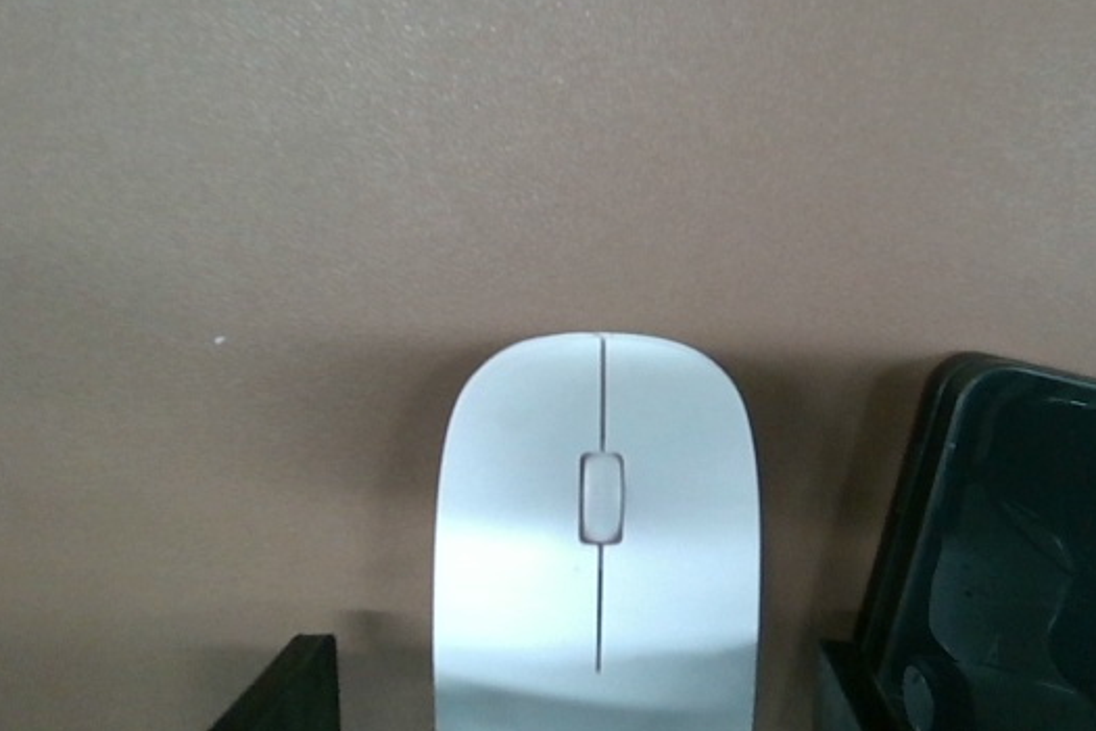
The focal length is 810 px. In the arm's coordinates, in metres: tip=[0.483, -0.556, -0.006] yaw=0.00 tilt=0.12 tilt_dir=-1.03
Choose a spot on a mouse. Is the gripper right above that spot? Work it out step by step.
Mouse: at (596, 571)
Going straight down, the gripper lands at: (577, 657)
Gap right in the image ~ 0.004 m
Gap up in the image ~ 0.027 m
Image right, in the arm's axes = (cos(yaw), sin(yaw)) = (cos(0.00), sin(0.00)) = (1.000, 0.000)
Image up, in the arm's axes = (-sin(yaw), cos(yaw)) = (0.000, 1.000)
Move = gap right * image right + gap up * image up = 0.004 * (1.000, 0.000) + 0.027 * (0.000, 1.000) = (0.004, 0.027) m
Target = tip + move = (0.483, -0.556) + (0.004, 0.027) = (0.487, -0.529) m
Length of the move = sqrt(0.004**2 + 0.027**2) = 0.027 m
Lined up (within 0.02 m)? 0.027 >= 0.02, so no
